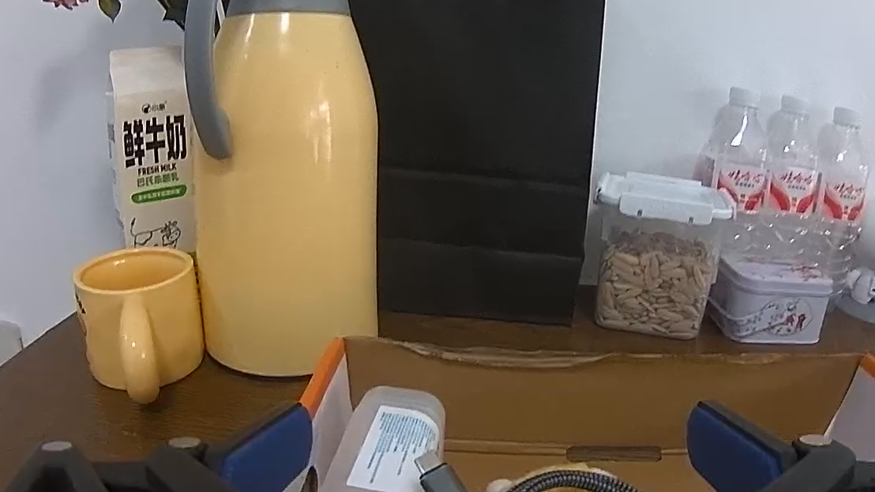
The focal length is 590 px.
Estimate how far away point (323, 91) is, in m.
0.36
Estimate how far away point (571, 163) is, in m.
0.49
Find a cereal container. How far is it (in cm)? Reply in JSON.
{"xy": [660, 227], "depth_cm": 48.7}
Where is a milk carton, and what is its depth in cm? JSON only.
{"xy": [151, 162], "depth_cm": 43.7}
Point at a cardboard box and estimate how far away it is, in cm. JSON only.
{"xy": [520, 411], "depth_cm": 33.3}
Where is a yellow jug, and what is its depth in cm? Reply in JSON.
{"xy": [283, 109], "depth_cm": 34.7}
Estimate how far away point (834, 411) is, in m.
0.34
